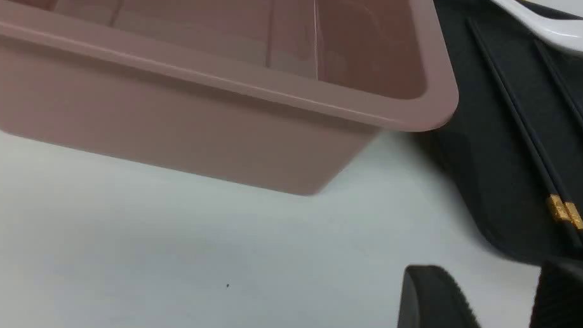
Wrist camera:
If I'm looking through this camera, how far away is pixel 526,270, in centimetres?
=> 31.3
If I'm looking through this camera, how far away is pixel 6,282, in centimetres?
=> 21.8
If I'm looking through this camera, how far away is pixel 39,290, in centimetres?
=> 22.0
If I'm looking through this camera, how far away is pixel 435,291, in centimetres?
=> 10.3
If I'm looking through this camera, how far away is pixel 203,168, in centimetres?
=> 27.6
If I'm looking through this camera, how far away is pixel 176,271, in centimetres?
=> 24.5
